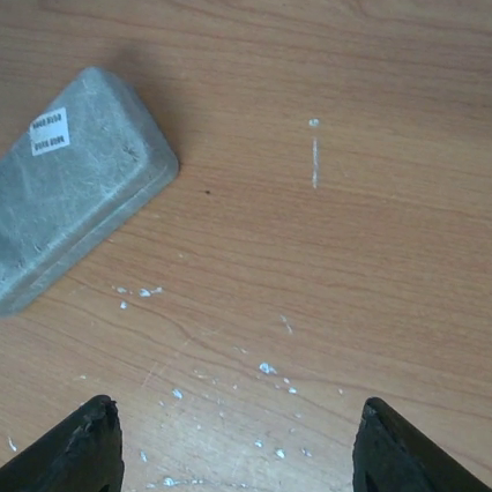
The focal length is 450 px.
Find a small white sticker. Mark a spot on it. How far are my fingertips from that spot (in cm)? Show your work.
Where the fingertips would meet: at (237, 414), depth ≈ 9.6 cm
Small white sticker: at (50, 128), depth ≈ 23.8 cm
Forward = object depth − fingertip depth = 23.8 − 9.6 = 14.2 cm
Right of the fingertips ≈ -9.7 cm
Down from the fingertips ≈ -10.2 cm
Total distance = √(forward² + right² + down²) = √(14.2² + (-9.7)² + (-10.2)²) = 20.0 cm
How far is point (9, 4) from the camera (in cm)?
29.4
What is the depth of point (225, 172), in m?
0.24
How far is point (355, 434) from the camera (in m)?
0.21
